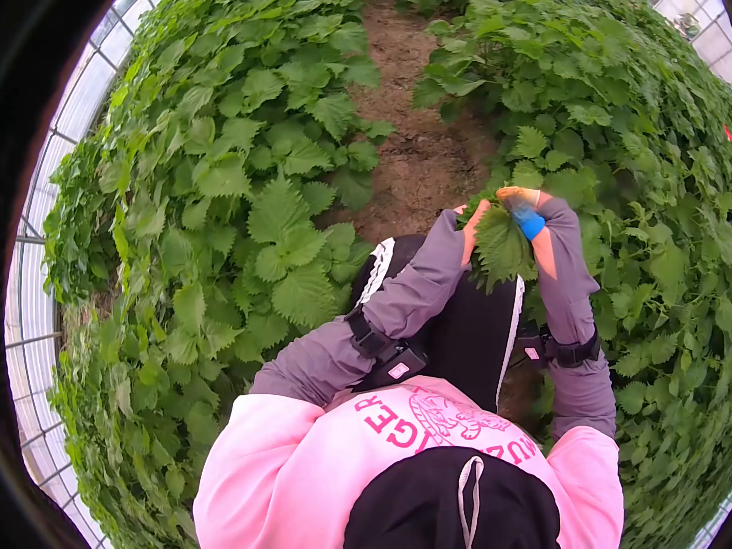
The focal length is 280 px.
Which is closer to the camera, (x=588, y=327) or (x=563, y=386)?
(x=588, y=327)

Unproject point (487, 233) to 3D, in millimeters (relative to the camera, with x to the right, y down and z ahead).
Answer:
(124, -42, 269)

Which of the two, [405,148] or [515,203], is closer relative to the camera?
[515,203]

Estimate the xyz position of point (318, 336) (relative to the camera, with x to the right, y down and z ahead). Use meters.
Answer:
(-0.056, 0.072, 0.321)

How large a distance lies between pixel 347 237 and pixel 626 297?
534 mm

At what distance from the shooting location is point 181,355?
0.369 metres

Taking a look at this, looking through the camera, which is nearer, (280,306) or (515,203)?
(515,203)

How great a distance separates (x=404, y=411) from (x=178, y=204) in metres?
0.559

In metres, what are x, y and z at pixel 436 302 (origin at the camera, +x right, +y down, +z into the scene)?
(0.070, 0.028, 0.274)

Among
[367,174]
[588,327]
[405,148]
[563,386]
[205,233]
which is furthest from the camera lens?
[405,148]

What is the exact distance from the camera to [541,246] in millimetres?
241

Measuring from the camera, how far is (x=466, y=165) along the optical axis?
31.40 inches

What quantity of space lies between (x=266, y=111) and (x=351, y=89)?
15.52 inches

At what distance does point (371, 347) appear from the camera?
0.301m

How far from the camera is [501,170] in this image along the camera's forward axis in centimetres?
64.6

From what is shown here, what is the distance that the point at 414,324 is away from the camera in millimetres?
288

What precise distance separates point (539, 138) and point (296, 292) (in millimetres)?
565

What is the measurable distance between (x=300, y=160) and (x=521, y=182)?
1.433 ft

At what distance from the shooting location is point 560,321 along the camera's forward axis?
0.822 ft

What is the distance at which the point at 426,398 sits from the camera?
0.303 metres

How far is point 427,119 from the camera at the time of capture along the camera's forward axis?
0.838 meters

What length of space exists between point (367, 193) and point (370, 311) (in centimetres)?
41.6

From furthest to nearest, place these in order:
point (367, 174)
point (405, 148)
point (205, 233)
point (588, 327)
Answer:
point (405, 148)
point (367, 174)
point (205, 233)
point (588, 327)
